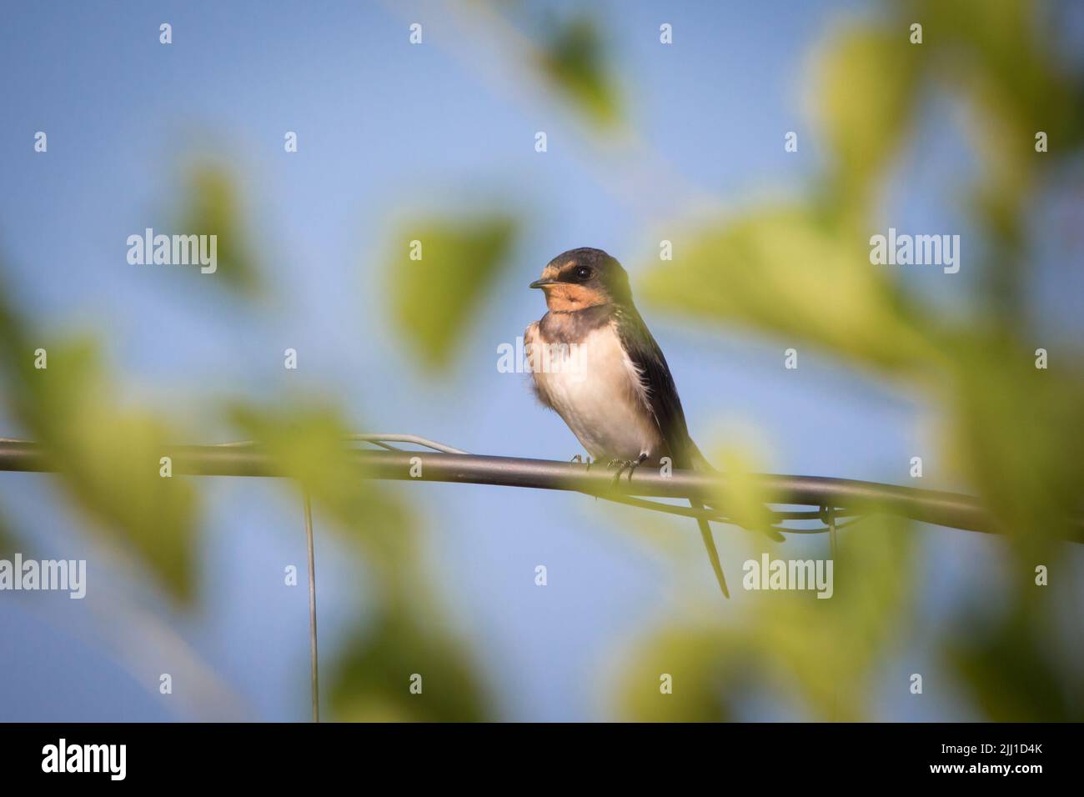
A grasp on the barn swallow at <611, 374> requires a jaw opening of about 4.8 centimetres.
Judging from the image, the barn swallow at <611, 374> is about 14.3 centimetres long.
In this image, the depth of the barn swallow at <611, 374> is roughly 57.7 centimetres.
